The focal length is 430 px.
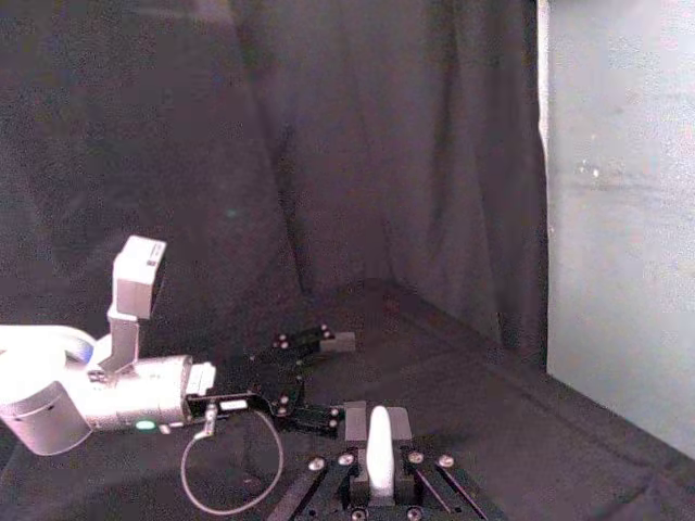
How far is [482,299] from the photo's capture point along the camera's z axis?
0.90 m

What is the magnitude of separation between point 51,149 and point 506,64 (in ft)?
2.49

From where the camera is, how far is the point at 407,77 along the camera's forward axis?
0.76 m

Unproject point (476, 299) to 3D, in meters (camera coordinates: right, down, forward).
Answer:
(0.273, 0.080, 0.903)

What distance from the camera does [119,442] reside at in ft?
1.68

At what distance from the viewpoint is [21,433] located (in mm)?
321

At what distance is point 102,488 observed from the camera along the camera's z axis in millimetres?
447

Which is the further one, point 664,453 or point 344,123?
point 344,123

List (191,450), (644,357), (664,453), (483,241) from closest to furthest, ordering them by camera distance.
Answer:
(664,453) → (191,450) → (644,357) → (483,241)

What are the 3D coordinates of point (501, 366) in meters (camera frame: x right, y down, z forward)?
(0.194, 0.133, 0.536)

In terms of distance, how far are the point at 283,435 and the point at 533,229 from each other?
1.941 feet

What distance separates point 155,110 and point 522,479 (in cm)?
70.9

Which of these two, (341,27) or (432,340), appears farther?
(341,27)

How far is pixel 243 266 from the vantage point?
2.658 feet

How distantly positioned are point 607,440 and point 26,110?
855mm

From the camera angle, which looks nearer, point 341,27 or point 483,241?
point 341,27

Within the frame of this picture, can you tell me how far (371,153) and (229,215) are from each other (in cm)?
28.8

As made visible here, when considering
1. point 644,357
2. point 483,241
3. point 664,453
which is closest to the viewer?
point 664,453

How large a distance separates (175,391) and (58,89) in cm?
54.9

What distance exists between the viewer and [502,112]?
2.521 feet

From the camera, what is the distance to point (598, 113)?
684mm

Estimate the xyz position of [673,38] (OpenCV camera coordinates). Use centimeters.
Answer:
(43.4, -29.6, 56.4)

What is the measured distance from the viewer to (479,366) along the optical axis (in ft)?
1.78
